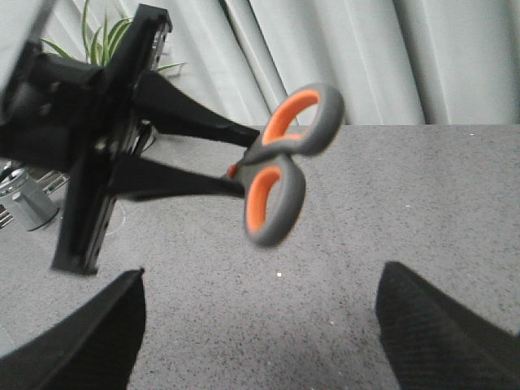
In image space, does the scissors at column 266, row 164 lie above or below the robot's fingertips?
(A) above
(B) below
(A)

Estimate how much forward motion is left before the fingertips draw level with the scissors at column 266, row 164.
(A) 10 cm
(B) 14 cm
(A)

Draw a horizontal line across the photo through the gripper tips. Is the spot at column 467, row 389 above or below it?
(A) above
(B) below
(B)

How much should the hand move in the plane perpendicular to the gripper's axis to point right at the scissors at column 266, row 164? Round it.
Right 0 cm and up 1 cm.

